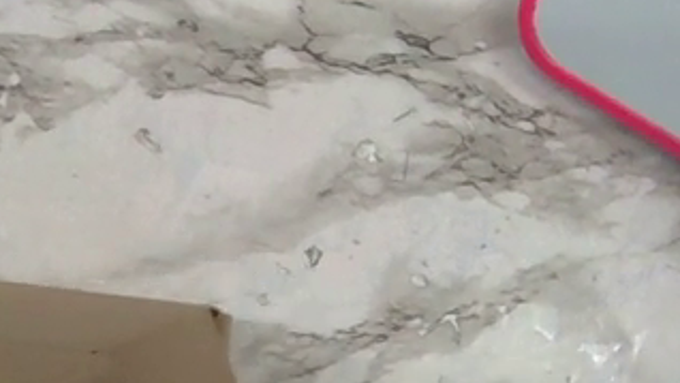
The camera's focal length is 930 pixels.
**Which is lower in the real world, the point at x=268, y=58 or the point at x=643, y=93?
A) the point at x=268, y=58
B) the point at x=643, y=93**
A

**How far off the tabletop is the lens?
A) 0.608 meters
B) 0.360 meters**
B

